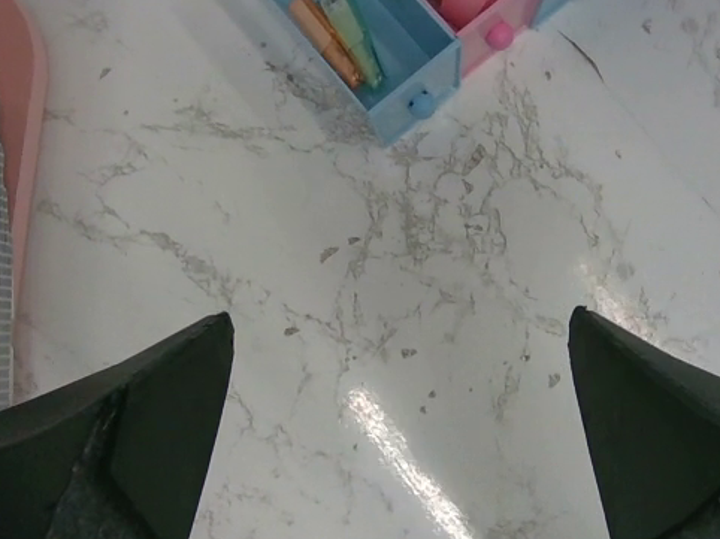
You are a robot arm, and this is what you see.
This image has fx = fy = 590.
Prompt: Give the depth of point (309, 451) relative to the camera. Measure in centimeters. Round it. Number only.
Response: 42

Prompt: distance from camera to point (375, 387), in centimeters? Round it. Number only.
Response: 42

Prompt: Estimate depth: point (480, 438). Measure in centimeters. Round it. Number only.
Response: 41

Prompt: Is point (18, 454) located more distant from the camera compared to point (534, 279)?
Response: No

